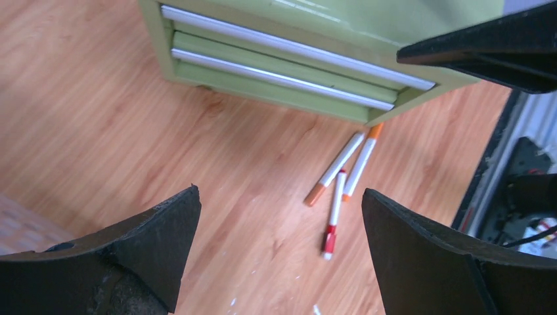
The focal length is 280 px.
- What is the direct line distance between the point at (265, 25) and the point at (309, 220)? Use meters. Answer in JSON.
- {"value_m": 0.23}
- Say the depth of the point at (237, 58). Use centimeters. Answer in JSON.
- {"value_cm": 27}
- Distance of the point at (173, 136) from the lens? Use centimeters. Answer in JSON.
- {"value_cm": 33}
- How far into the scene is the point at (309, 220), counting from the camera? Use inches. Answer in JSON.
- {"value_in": 14}
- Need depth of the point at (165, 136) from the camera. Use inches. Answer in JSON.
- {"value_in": 13}
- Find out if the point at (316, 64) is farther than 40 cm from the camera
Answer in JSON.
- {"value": false}
